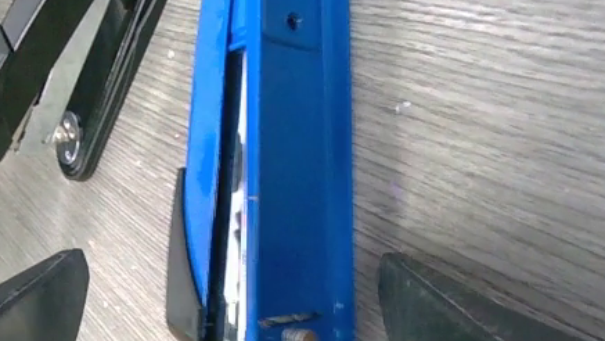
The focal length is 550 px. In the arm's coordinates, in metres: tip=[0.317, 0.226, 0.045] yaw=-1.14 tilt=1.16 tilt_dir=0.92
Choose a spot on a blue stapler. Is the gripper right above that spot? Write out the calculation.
Blue stapler: pixel (260, 268)
Going straight down, the gripper lands at: (234, 263)
Error right in the image ≈ 0.013 m
Error up in the image ≈ -0.001 m
Image right, in the arm's axes = (cos(yaw), sin(yaw)) = (cos(-1.14), sin(-1.14)) = (0.418, -0.909)
Image up, in the arm's axes = (-sin(yaw), cos(yaw)) = (0.909, 0.418)
Move = error right × image right + error up × image up = 0.013 × (0.418, -0.909) + (-0.001) × (0.909, 0.418) = (0.005, -0.012) m
New position = tip + move = (0.317, 0.226) + (0.005, -0.012) = (0.322, 0.214) m
Length of the move = √(0.005² + (-0.012)²) = 0.013 m
Lined up (within 0.02 m)? 0.013 < 0.02, so yes
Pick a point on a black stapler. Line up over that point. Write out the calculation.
Black stapler: pixel (50, 74)
Going straight down, the gripper lands at: (234, 263)
Error right in the image ≈ -0.124 m
Error up in the image ≈ 0.081 m
Image right, in the arm's axes = (cos(yaw), sin(yaw)) = (cos(-1.14), sin(-1.14)) = (0.418, -0.909)
Image up, in the arm's axes = (-sin(yaw), cos(yaw)) = (0.909, 0.418)
Move = error right × image right + error up × image up = -0.124 × (0.418, -0.909) + 0.081 × (0.909, 0.418) = (0.022, 0.147) m
New position = tip + move = (0.317, 0.226) + (0.022, 0.147) = (0.339, 0.373) m
Length of the move = √(0.022² + 0.147²) = 0.149 m
Lined up already (within 0.02 m)? 0.149 ≥ 0.02, so no
